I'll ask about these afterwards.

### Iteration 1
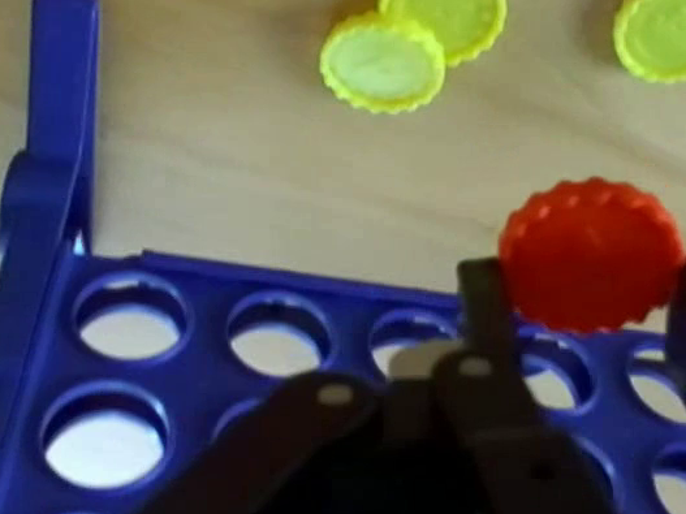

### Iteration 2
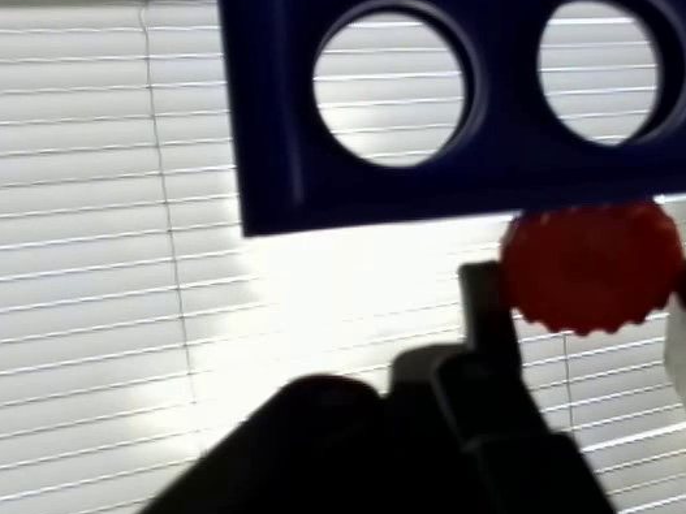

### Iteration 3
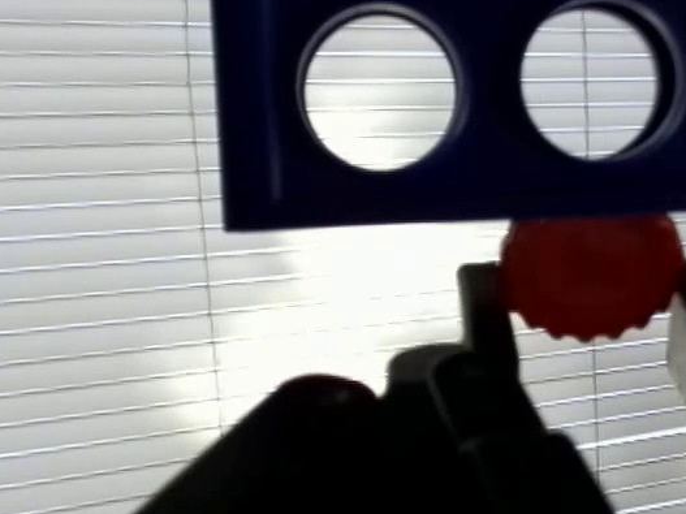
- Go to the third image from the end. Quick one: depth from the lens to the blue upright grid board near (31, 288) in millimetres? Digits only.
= 227
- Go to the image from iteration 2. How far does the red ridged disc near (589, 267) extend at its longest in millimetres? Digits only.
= 31
